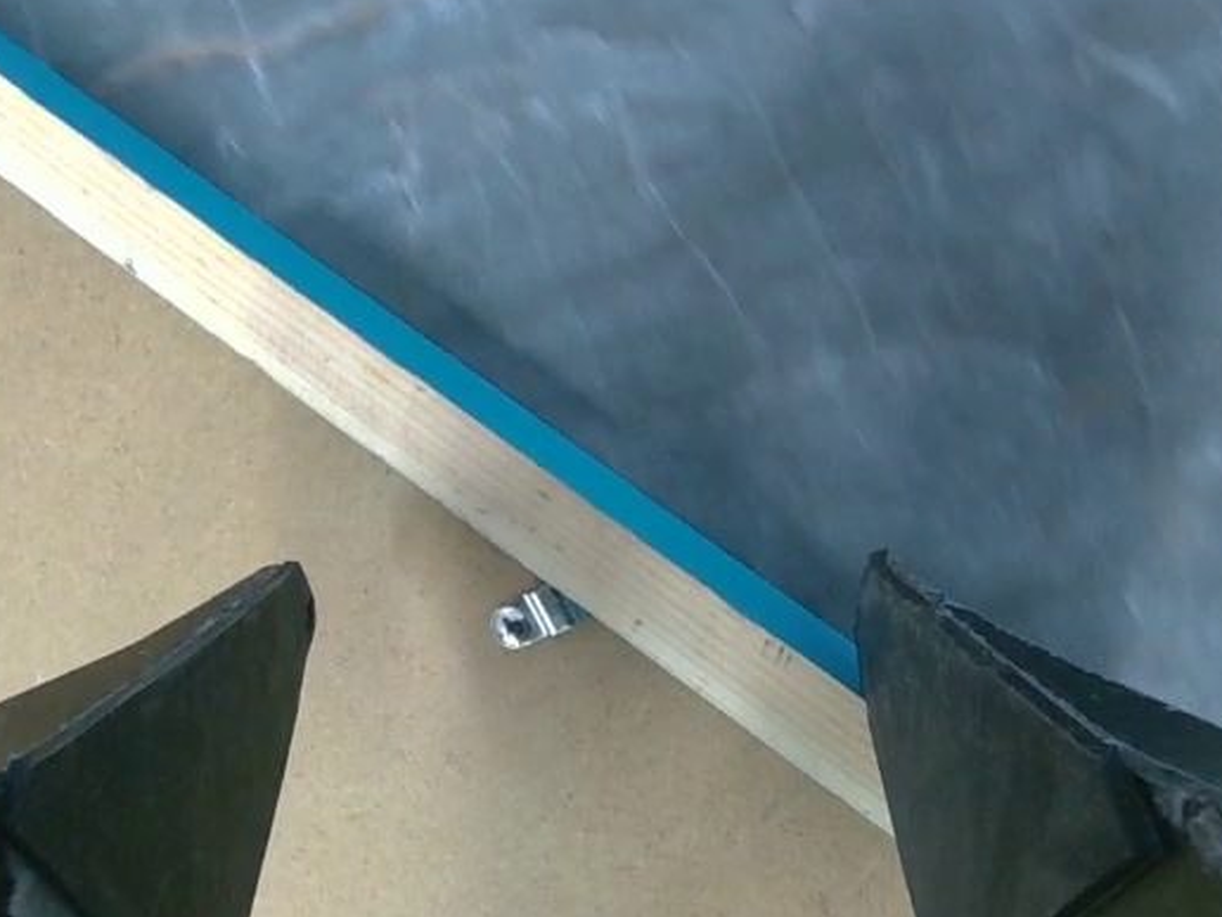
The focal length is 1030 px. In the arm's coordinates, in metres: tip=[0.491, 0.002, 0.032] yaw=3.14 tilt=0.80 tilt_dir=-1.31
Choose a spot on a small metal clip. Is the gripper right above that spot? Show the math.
Small metal clip: pixel (541, 614)
Spot straight below the gripper: (589, 576)
Offset right in the picture ≈ -0.009 m
Offset up in the picture ≈ -0.009 m
Picture right, in the arm's axes = (cos(yaw), sin(yaw)) = (cos(3.14), sin(3.14)) = (-1.000, 0.002)
Picture up, in the arm's axes = (-sin(yaw), cos(yaw)) = (-0.002, -1.000)
Move = offset right · picture right + offset up · picture up = -0.009 · (-1.000, 0.002) + (-0.009) · (-0.002, -1.000) = (0.009, 0.009) m
New position = tip + move = (0.491, 0.002) + (0.009, 0.009) = (0.500, 0.011) m
Length of the move = √(0.009² + 0.009²) = 0.013 m
Lined up (within 0.02 m)? 0.013 < 0.02, so yes
